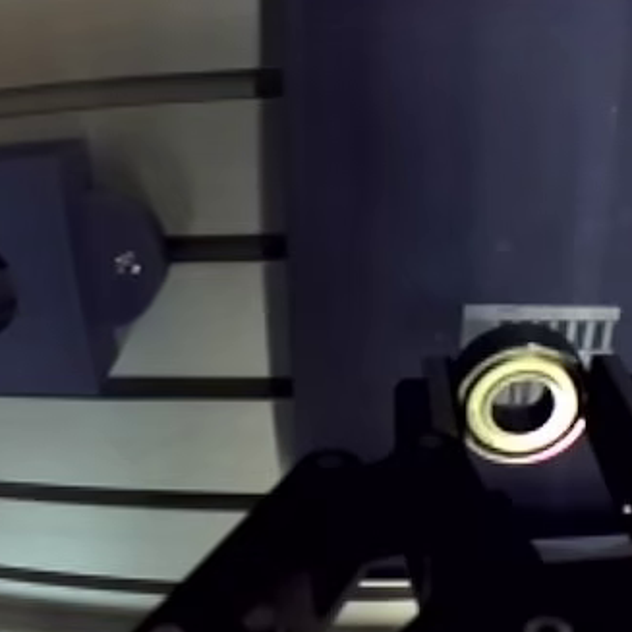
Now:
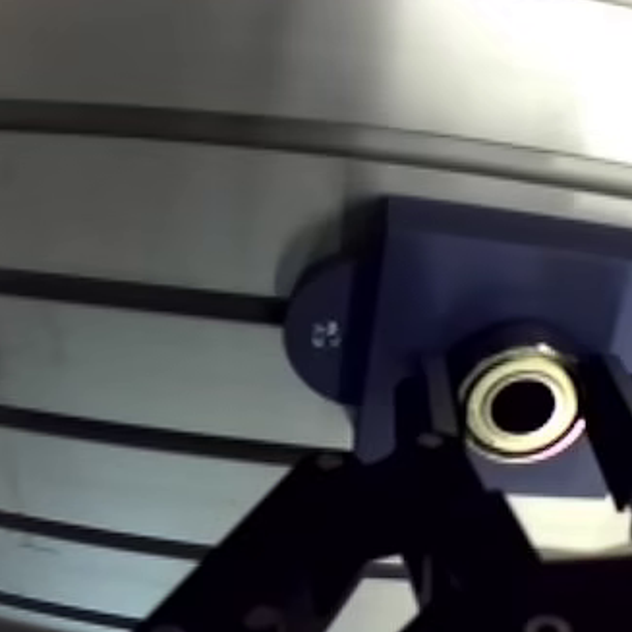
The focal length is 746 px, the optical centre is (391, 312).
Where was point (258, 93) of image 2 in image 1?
out of view
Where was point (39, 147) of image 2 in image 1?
out of view
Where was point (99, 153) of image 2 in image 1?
out of view
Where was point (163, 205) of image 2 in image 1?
out of view
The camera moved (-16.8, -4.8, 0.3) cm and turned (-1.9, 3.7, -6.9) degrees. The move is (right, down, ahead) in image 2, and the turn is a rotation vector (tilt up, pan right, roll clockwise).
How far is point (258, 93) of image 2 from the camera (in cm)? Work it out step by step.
In image 1: out of view, so can't triangulate
Estimated depth ≈ 17.3 cm
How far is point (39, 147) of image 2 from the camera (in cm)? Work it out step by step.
In image 1: out of view, so can't triangulate
Estimated depth ≈ 17.8 cm
